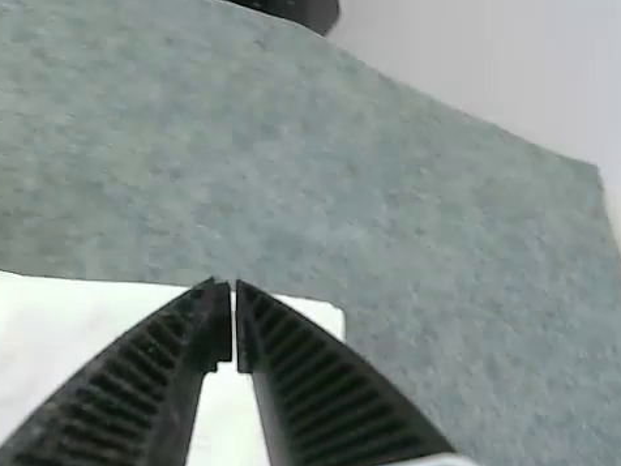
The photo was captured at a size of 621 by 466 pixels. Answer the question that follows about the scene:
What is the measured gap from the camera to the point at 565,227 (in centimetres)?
45.5

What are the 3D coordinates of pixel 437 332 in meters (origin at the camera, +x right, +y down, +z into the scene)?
(0.071, 0.056, 0.341)

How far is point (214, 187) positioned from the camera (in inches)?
12.05

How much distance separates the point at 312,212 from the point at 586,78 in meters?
0.378

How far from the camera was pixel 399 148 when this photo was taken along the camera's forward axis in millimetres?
399

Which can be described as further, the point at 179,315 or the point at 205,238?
the point at 205,238

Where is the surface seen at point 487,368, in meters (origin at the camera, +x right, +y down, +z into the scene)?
(0.100, 0.077, 0.348)

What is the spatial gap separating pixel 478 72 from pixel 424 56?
12.3 cm

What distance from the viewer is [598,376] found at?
39.5 cm

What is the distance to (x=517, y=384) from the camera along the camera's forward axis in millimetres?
354

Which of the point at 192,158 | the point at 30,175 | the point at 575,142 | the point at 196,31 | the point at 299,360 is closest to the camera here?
the point at 299,360

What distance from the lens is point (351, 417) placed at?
0.094 meters

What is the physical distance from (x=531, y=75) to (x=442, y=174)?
29.7 cm

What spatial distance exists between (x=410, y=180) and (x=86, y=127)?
0.671 feet

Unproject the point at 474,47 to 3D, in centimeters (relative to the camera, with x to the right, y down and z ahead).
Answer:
(19.8, -22.5, 73.4)

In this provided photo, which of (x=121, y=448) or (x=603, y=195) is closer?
(x=121, y=448)

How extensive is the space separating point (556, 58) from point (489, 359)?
0.390 metres

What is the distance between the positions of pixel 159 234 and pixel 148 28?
0.433 ft

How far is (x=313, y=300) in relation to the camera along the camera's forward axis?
305mm

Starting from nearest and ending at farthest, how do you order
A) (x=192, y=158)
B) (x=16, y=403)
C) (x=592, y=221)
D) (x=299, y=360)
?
(x=299, y=360) < (x=16, y=403) < (x=192, y=158) < (x=592, y=221)

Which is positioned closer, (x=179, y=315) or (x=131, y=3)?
(x=179, y=315)

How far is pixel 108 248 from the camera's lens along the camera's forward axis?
260mm

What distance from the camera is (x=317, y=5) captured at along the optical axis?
1.155 metres
